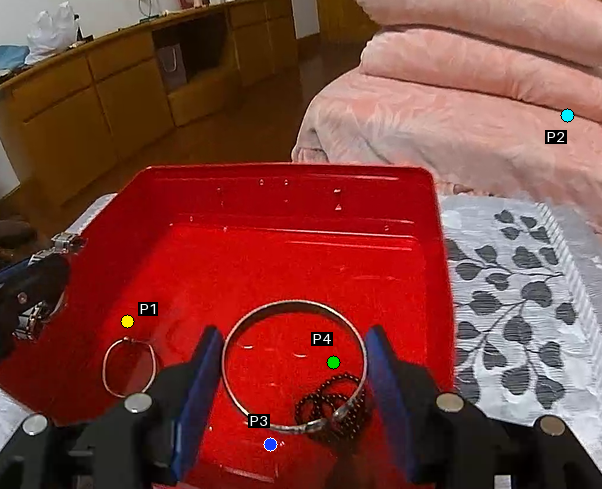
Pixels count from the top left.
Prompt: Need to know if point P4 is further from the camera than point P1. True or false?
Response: False.

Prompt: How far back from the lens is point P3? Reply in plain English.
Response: The camera is 17.6 cm from point P3.

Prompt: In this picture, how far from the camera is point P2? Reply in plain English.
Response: That's 60.3 cm.

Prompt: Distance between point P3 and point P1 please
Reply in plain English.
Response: It's about 15.1 cm.

